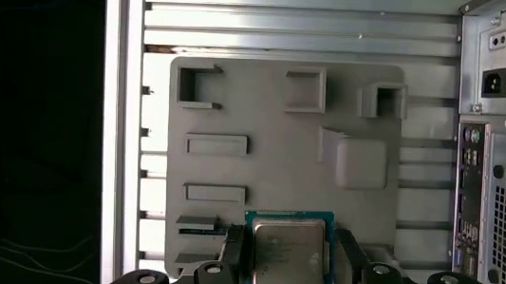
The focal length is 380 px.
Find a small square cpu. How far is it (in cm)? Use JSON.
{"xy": [292, 241], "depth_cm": 15.5}
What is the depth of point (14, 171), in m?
1.190
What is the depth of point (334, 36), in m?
0.355
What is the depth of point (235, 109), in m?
0.350
